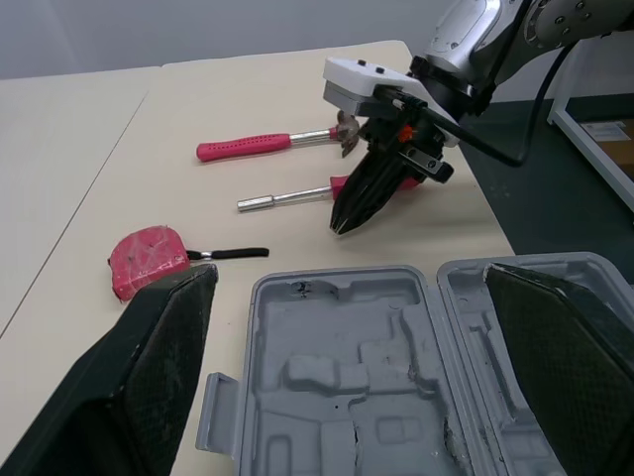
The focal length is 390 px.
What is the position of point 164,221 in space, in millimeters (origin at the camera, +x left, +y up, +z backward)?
(145, 15, -357)

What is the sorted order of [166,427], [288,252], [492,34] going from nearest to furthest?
[166,427]
[492,34]
[288,252]

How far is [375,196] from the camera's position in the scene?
0.952ft

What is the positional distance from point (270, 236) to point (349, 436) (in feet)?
0.575

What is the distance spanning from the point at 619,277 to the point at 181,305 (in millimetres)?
276

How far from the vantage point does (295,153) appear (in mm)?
414

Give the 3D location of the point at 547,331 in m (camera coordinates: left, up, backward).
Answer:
(-0.044, -0.018, -0.075)

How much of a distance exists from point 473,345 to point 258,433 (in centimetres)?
13.3

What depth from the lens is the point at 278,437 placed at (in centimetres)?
21.0

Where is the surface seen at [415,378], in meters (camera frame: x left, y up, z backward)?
(-0.055, -0.082, -0.227)

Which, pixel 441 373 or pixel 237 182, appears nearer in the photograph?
pixel 441 373

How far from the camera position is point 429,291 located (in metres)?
0.258

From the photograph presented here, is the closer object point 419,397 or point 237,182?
point 419,397

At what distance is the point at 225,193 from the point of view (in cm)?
37.8

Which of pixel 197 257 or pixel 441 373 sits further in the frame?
pixel 197 257

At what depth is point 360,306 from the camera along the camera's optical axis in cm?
26.7

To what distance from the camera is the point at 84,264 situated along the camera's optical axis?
327mm

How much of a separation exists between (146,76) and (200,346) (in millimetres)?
634

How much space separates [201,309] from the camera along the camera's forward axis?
0.089 m

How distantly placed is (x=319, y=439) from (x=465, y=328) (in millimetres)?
107

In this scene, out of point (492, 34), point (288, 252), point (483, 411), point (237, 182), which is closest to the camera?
point (483, 411)

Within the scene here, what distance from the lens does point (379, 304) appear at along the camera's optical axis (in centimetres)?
26.7
